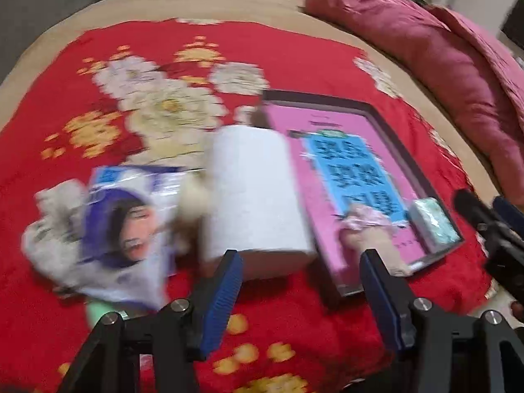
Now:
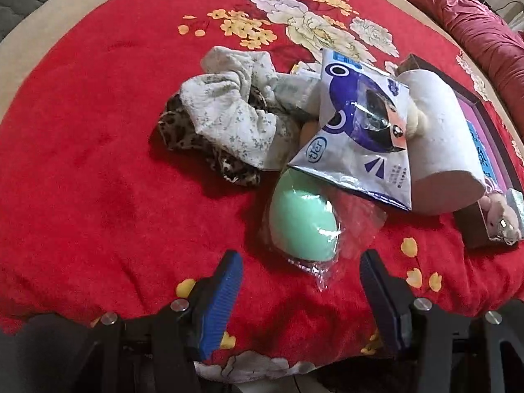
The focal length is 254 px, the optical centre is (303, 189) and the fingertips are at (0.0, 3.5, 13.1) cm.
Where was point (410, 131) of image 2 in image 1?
[187, 219]
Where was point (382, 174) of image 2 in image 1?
[131, 285]
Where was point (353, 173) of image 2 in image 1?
[111, 289]
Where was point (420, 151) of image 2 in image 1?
[208, 232]
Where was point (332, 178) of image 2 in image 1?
[99, 296]
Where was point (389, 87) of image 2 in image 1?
[151, 187]
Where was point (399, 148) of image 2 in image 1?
[139, 259]
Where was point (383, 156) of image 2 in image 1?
[129, 269]
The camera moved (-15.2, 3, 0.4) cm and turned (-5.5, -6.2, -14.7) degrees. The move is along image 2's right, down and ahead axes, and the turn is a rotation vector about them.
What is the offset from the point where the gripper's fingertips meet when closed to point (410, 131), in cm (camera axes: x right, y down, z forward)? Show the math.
Match in image 1: (187, 219)
Lens distortion: too large to triangulate
Depth ≈ 18.5 cm
Right of the camera ≈ 8.5 cm
Down from the camera ≈ -4.6 cm
Offset = (right, down, depth) - fingertips = (8.5, -4.6, 18.5) - (0.0, 3.5, 13.1) = (8.5, -8.1, 5.4) cm
Between the fingers? no
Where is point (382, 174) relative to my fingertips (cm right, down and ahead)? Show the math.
Match in image 1: (131, 285)
Lens distortion: too large to triangulate
Depth ≈ 14.1 cm
Right of the camera = (x - centre x) * depth / focal length = (382 - 303) * 14.1 / 254 = 4.4 cm
Down from the camera = (y - centre y) * depth / focal length = (174 - 189) * 14.1 / 254 = -0.8 cm
Offset = (right, down, depth) - fingertips = (4.4, -0.8, 14.1) - (0.0, 3.5, 13.1) = (4.4, -4.3, 1.0) cm
Between the fingers? no
